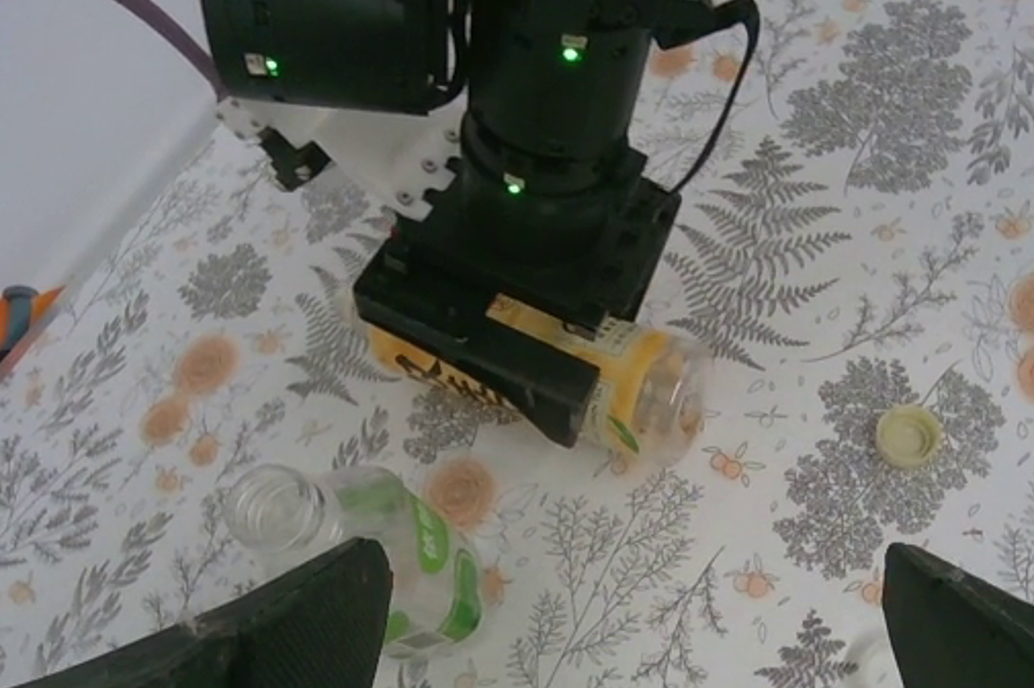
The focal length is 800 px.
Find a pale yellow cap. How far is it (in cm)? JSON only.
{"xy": [908, 435], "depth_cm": 39.9}
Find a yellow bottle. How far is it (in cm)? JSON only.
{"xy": [648, 398], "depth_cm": 36.8}
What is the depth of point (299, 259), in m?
0.510
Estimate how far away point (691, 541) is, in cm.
40.0
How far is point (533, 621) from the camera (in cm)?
39.8
